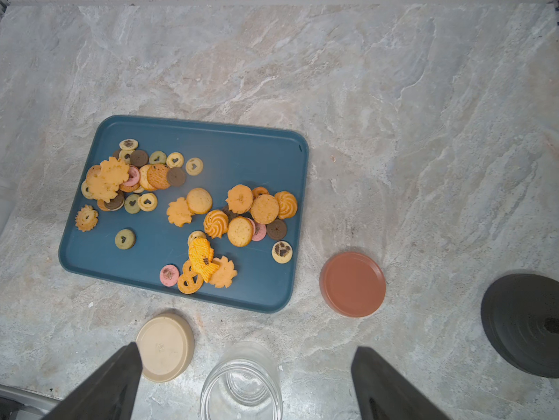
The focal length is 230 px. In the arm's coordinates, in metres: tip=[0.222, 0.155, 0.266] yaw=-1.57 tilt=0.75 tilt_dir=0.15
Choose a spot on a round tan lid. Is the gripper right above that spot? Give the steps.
Round tan lid: at (166, 343)
Where the gripper would land: (270, 313)
Gap right in the picture ≈ -0.148 m
Gap up in the picture ≈ -0.040 m
Picture right, in the arm's axes = (cos(yaw), sin(yaw)) = (cos(-1.57), sin(-1.57)) = (0.001, -1.000)
Picture up, in the arm's axes = (-sin(yaw), cos(yaw)) = (1.000, 0.001)
Move = gap right × picture right + gap up × picture up = -0.148 × (0.001, -1.000) + (-0.040) × (1.000, 0.001) = (-0.040, 0.148) m
New position = tip + move = (0.222, 0.155) + (-0.040, 0.148) = (0.182, 0.303) m
Distance to move = √((-0.040)² + 0.148²) = 0.153 m
Lined up (within 0.02 m)? 0.153 ≥ 0.02, so no
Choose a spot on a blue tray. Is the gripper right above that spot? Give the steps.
Blue tray: at (254, 156)
Where the gripper would land: (270, 313)
Gap right in the picture ≈ -0.023 m
Gap up in the picture ≈ 0.231 m
Picture right, in the arm's axes = (cos(yaw), sin(yaw)) = (cos(-1.57), sin(-1.57)) = (0.001, -1.000)
Picture up, in the arm's axes = (-sin(yaw), cos(yaw)) = (1.000, 0.001)
Move = gap right × picture right + gap up × picture up = -0.023 × (0.001, -1.000) + 0.231 × (1.000, 0.001) = (0.231, 0.023) m
New position = tip + move = (0.222, 0.155) + (0.231, 0.023) = (0.453, 0.178) m
Distance to move = √(0.231² + 0.023²) = 0.232 m
Lined up (within 0.02 m)? 0.232 ≥ 0.02, so no
